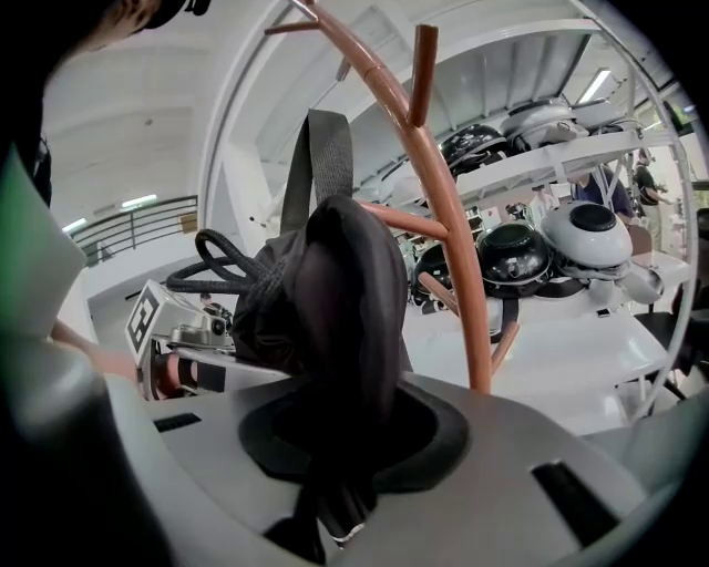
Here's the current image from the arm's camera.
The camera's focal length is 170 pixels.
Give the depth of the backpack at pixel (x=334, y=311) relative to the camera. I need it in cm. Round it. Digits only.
8
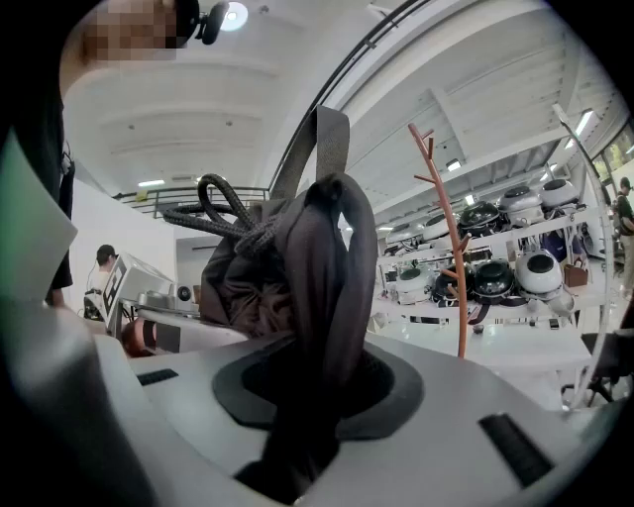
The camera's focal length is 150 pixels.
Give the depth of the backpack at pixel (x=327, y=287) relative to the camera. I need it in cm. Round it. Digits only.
8
